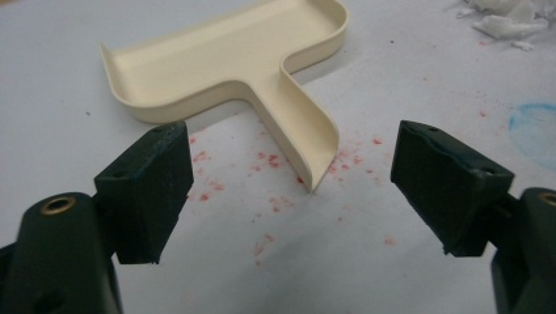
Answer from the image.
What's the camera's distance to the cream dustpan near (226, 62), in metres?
It's 0.215 m away.
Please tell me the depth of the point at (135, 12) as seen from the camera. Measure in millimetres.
264 mm or so.
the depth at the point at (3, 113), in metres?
About 0.200 m from the camera.
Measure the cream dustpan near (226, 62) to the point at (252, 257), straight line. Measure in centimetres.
roughly 14.6 cm
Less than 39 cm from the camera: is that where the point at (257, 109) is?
Yes.
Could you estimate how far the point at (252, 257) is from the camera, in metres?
Close to 0.134 m.
